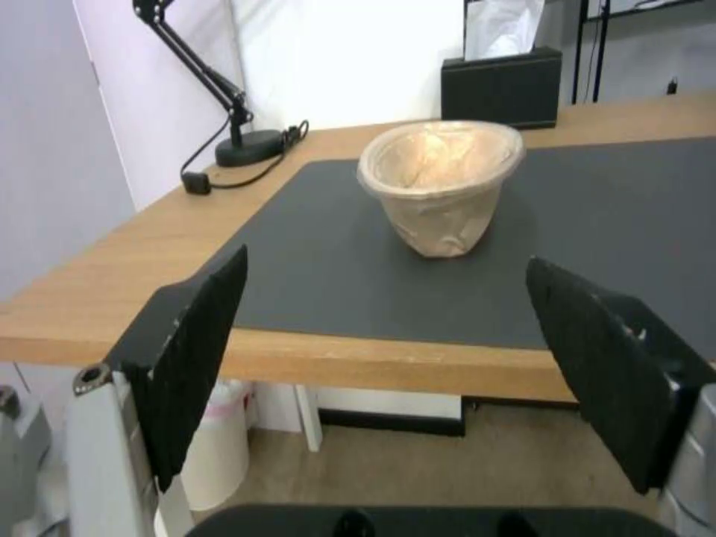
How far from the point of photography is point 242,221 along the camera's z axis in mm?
485

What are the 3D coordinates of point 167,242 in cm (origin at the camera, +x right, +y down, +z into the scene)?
(-24.8, -2.9, 46.8)

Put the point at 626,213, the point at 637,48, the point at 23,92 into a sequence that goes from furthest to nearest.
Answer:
1. the point at 637,48
2. the point at 23,92
3. the point at 626,213

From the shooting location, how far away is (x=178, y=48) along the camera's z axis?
0.692 metres

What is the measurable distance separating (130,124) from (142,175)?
107mm

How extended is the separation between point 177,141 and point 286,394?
0.684 metres

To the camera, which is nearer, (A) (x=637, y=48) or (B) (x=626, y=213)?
(B) (x=626, y=213)

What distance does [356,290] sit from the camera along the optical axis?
326 millimetres

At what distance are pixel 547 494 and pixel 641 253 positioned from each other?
3.026 feet

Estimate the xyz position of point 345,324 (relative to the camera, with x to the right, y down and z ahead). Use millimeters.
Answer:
(-10, 31, 293)

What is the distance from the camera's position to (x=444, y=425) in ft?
3.932

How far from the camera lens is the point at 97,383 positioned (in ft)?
0.236

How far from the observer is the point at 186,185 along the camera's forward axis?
2.021ft

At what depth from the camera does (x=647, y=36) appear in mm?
2344

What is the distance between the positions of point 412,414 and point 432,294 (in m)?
0.974

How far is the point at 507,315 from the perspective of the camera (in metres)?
0.272

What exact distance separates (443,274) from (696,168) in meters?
0.348

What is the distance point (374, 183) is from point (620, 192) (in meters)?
0.300

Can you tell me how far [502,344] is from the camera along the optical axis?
0.824 feet

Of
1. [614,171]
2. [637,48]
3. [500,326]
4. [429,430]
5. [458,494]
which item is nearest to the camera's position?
[500,326]

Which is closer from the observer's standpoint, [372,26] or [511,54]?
[511,54]

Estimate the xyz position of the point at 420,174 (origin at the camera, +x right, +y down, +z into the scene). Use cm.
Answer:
(7.1, -8.3, 41.0)

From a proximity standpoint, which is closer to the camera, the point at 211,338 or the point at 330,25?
the point at 211,338
